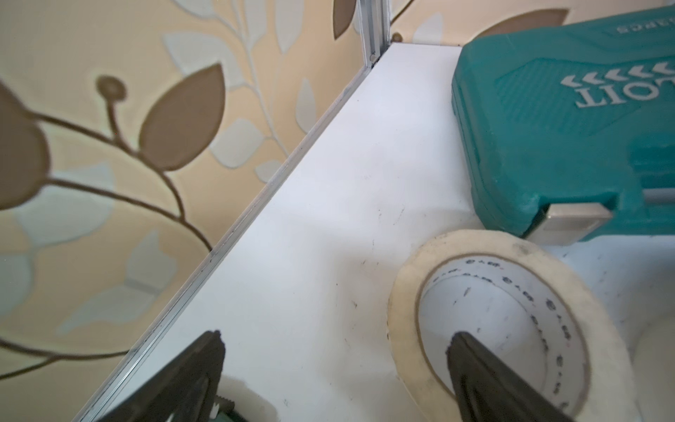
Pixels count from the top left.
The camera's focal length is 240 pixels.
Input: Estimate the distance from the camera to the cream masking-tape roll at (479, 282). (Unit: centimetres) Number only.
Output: 17.2
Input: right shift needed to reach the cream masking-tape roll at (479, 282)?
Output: Yes
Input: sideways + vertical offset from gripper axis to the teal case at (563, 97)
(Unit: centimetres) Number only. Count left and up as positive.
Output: [-16.7, 7.9]
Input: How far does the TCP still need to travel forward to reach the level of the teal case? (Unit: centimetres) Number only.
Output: 12.6
